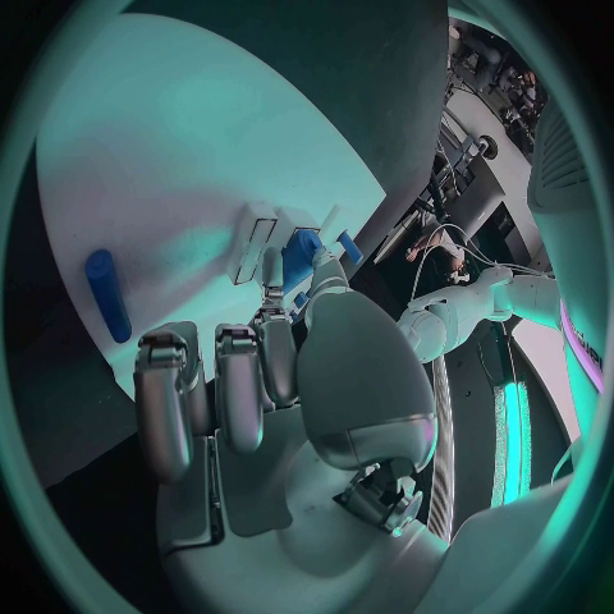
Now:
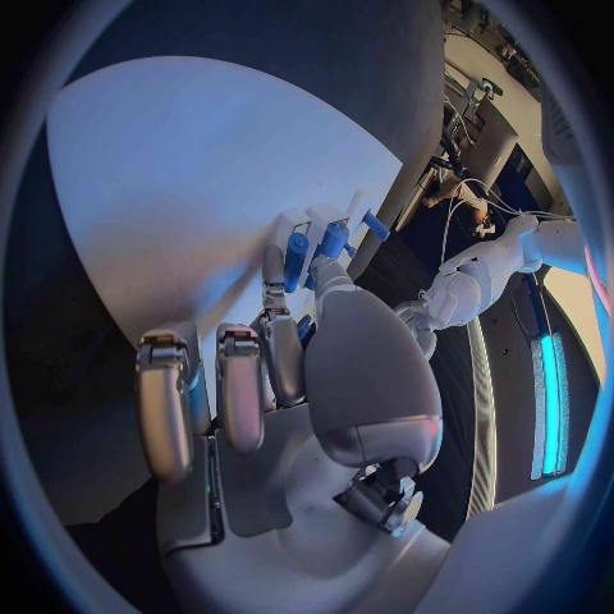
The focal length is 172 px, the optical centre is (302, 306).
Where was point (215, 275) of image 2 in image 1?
[171, 250]
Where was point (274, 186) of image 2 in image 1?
[244, 173]
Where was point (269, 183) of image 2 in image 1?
[239, 169]
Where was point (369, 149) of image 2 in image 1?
[352, 167]
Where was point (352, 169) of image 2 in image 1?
[331, 182]
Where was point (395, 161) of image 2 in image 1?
[379, 190]
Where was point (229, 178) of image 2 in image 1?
[197, 151]
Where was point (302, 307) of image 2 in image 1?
hidden
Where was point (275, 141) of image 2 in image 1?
[251, 127]
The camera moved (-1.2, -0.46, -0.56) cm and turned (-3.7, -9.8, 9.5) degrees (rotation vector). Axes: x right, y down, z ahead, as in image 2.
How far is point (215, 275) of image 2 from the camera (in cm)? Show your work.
Same point in image 1: (171, 250)
Lens distortion: too large to triangulate
Depth by eye: about 9.7 cm
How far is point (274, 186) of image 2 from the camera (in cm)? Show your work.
Same point in image 1: (244, 173)
Lens distortion: too large to triangulate
Depth by eye: about 8.9 cm
